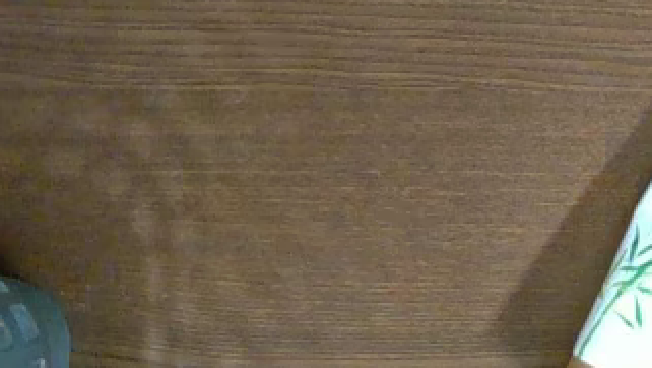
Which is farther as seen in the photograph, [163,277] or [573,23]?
[163,277]

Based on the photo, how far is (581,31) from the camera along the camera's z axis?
34.1 centimetres

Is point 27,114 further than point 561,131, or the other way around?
point 27,114

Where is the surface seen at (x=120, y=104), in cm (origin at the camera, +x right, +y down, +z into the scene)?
(-10.8, -4.3, 38.2)

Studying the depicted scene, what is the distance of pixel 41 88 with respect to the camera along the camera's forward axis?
390 mm

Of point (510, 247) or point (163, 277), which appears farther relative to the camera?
point (163, 277)

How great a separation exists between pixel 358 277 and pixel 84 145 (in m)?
0.17

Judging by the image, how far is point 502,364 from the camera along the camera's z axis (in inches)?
13.34

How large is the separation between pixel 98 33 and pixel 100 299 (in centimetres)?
14.4

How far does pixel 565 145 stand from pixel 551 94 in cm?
2.9

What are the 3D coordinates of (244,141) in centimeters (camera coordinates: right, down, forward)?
(-4.2, -2.3, 36.9)

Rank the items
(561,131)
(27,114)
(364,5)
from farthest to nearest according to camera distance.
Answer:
(27,114) → (364,5) → (561,131)

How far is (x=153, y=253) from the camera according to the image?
1.230 feet

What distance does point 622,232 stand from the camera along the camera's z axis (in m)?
0.33

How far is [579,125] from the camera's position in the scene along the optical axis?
1.110 ft

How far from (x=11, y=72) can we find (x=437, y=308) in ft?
0.87

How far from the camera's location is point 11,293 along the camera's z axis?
33.8cm

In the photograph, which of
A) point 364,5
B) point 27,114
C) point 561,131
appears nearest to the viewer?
point 561,131

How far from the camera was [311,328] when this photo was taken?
358 millimetres

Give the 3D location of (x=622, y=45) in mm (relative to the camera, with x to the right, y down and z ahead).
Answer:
(160, -75, 337)

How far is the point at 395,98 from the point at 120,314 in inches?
7.36

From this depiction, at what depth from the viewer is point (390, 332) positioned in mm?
350

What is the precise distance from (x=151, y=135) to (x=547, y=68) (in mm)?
217
